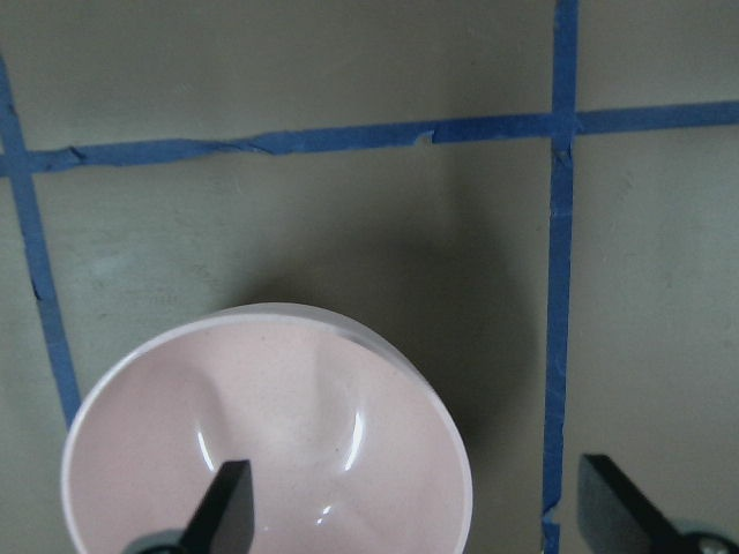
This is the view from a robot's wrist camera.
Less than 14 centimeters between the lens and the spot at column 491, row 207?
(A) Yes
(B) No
B
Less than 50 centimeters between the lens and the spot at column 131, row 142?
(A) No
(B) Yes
B
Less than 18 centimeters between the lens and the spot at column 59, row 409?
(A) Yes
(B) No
B
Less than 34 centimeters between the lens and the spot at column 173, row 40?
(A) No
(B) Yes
B
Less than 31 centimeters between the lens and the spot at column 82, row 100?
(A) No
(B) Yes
B
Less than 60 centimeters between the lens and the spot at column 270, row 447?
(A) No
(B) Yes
B
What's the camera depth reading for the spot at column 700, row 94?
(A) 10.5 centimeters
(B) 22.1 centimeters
B
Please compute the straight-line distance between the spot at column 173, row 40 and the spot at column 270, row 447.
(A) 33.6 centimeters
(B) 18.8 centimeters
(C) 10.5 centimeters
B
